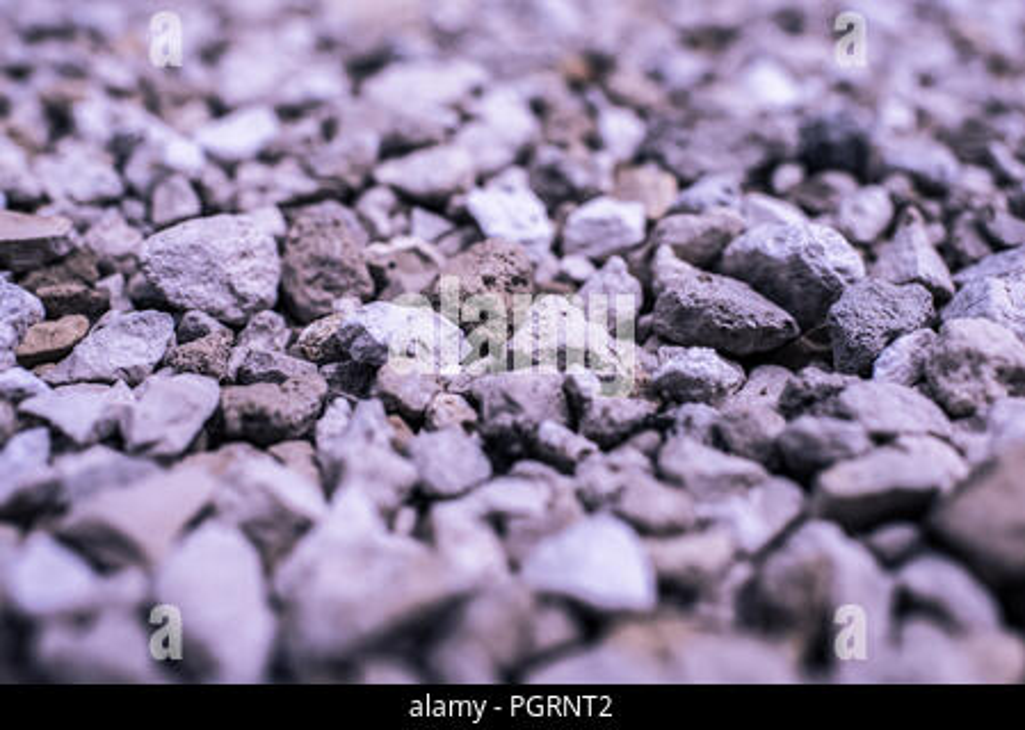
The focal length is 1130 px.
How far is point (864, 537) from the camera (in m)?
0.156
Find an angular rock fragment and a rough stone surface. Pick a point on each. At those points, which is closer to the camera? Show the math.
Angular rock fragment: pixel (348, 598), depth ≈ 14.2 cm
Rough stone surface: pixel (215, 268), depth ≈ 19.9 cm
Compare the depths: 14.2 < 19.9
Closer: angular rock fragment
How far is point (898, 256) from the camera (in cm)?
20.7
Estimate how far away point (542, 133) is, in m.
0.256
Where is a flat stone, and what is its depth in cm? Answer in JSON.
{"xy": [138, 516], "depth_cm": 14.8}
